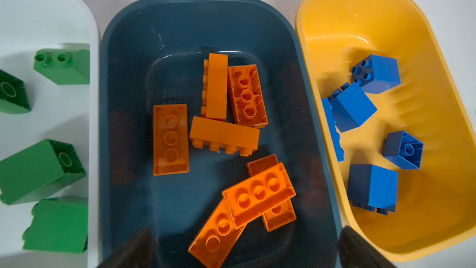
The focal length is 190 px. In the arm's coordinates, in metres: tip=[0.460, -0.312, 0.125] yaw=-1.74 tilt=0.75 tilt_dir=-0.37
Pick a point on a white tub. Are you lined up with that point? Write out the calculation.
White tub: at (28, 15)
Spot straight below the gripper: (223, 209)
Gap right in the image ≈ -0.175 m
Gap up in the image ≈ 0.153 m
Image right, in the arm's axes = (cos(yaw), sin(yaw)) = (cos(-1.74), sin(-1.74)) = (-0.168, -0.986)
Image up, in the arm's axes = (-sin(yaw), cos(yaw)) = (0.986, -0.168)
Move = gap right × image right + gap up × image up = -0.175 × (-0.168, -0.986) + 0.153 × (0.986, -0.168) = (0.180, 0.147) m
New position = tip + move = (0.460, -0.312) + (0.180, 0.147) = (0.640, -0.165) m
Length of the move = √(0.180² + 0.147²) = 0.232 m
Lined up (within 0.02 m)? 0.232 ≥ 0.02, so no
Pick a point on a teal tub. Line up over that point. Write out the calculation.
Teal tub: at (178, 24)
Spot straight below the gripper: (223, 209)
Gap right in the image ≈ -0.051 m
Gap up in the image ≈ 0.160 m
Image right, in the arm's axes = (cos(yaw), sin(yaw)) = (cos(-1.74), sin(-1.74)) = (-0.168, -0.986)
Image up, in the arm's axes = (-sin(yaw), cos(yaw)) = (0.986, -0.168)
Move = gap right × image right + gap up × image up = -0.051 × (-0.168, -0.986) + 0.160 × (0.986, -0.168) = (0.166, 0.023) m
New position = tip + move = (0.460, -0.312) + (0.166, 0.023) = (0.626, -0.289) m
Length of the move = √(0.166² + 0.023²) = 0.168 m
Lined up before the move (within 0.02 m)? 0.168 ≥ 0.02, so no
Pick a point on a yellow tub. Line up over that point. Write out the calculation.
Yellow tub: at (447, 195)
Spot straight below the gripper: (223, 209)
Gap right in the image ≈ 0.238 m
Gap up in the image ≈ 0.009 m
Image right, in the arm's axes = (cos(yaw), sin(yaw)) = (cos(-1.74), sin(-1.74)) = (-0.168, -0.986)
Image up, in the arm's axes = (-sin(yaw), cos(yaw)) = (0.986, -0.168)
Move = gap right × image right + gap up × image up = 0.238 × (-0.168, -0.986) + 0.009 × (0.986, -0.168) = (-0.031, -0.236) m
New position = tip + move = (0.460, -0.312) + (-0.031, -0.236) = (0.429, -0.548) m
Length of the move = √((-0.031)² + (-0.236)²) = 0.238 m
Lined up before the move (within 0.02 m)? 0.238 ≥ 0.02, so no
